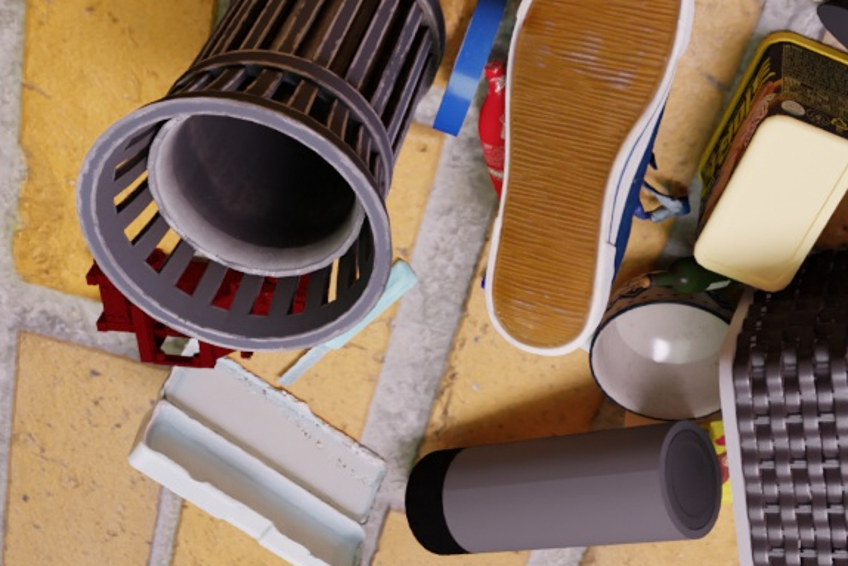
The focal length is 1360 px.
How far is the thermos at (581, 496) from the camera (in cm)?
102.0
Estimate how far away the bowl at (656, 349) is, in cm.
97.7
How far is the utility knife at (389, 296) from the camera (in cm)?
103.3
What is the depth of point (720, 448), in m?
1.03
